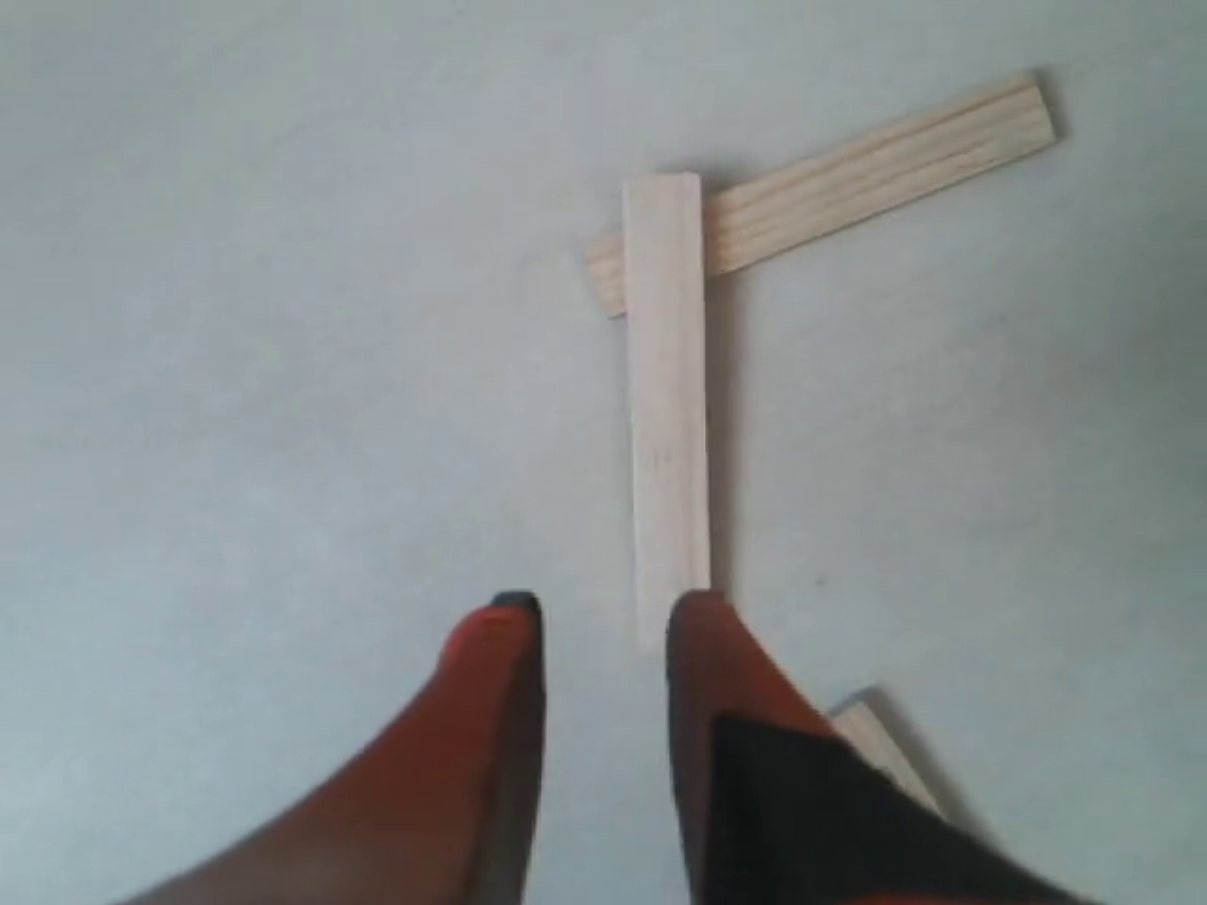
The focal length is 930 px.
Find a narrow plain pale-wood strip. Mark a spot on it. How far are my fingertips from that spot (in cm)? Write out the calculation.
Where the fingertips would meet: pixel (613, 658), depth ≈ 12.0 cm
Narrow plain pale-wood strip: pixel (664, 217), depth ≈ 20.2 cm
Forward = object depth − fingertip depth = 20.2 − 12.0 = 8.2 cm
Right of the fingertips ≈ 1.2 cm
Down from the fingertips ≈ -7.4 cm
Straight-line distance = √(forward² + right² + down²) = √(8.2² + 1.2² + (-7.4)²) = 11.1 cm
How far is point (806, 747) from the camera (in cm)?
8.1
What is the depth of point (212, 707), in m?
0.220
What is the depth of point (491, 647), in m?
0.098
